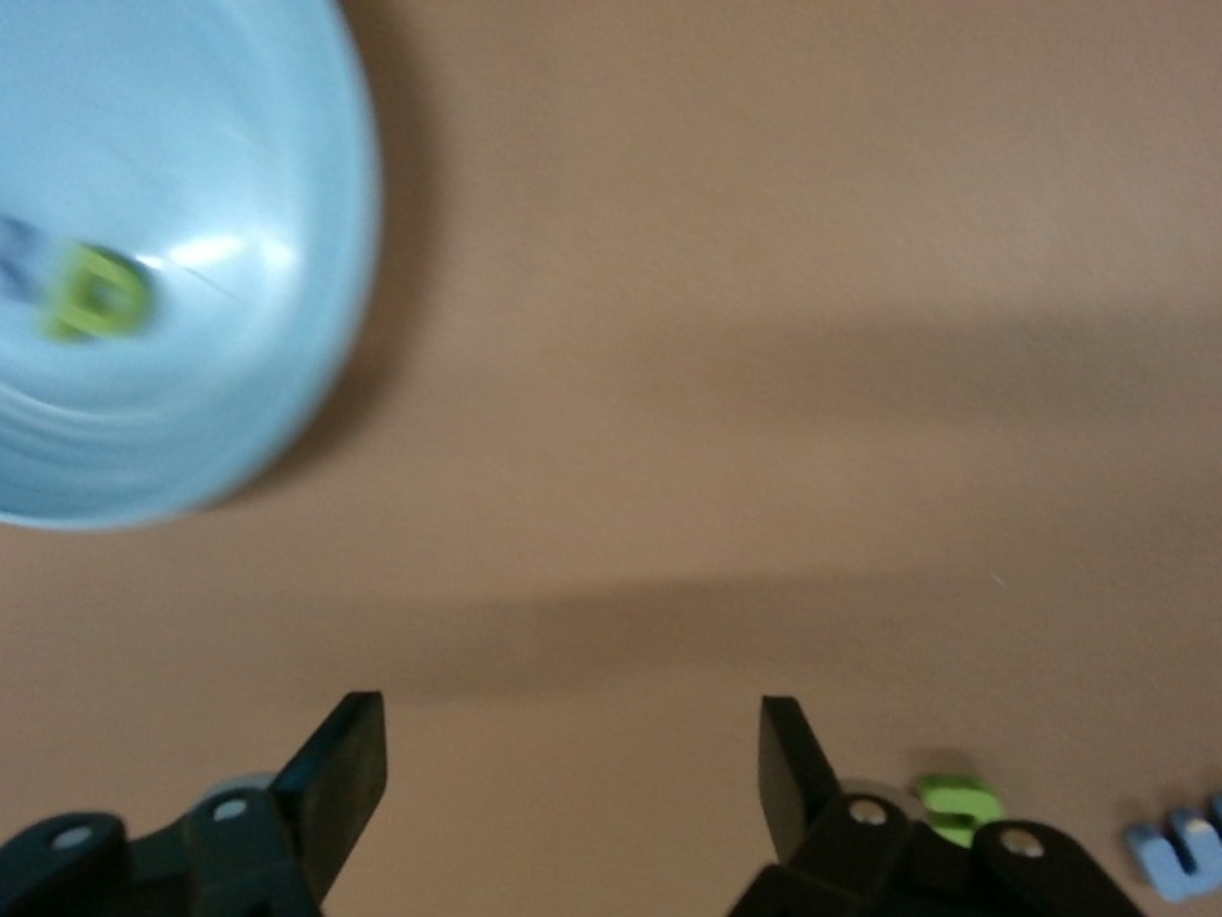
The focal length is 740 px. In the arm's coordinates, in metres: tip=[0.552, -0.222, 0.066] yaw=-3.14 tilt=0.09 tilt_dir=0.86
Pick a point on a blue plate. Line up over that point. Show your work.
Blue plate: pixel (210, 402)
Going straight down, the gripper lands at: (598, 627)
Offset right in the picture ≈ -0.113 m
Offset up in the picture ≈ 0.074 m
Picture right, in the arm's axes = (cos(yaw), sin(yaw)) = (cos(-3.14), sin(-3.14)) = (-1.000, -0.002)
Picture up, in the arm's axes = (-sin(yaw), cos(yaw)) = (0.002, -1.000)
Move = offset right × picture right + offset up × picture up = -0.113 × (-1.000, -0.002) + 0.074 × (0.002, -1.000) = (0.113, -0.074) m
New position = tip + move = (0.552, -0.222) + (0.113, -0.074) = (0.665, -0.296) m
Length of the move = √(0.113² + (-0.074)²) = 0.135 m
Already lined up (within 0.02 m)? 0.135 ≥ 0.02, so no
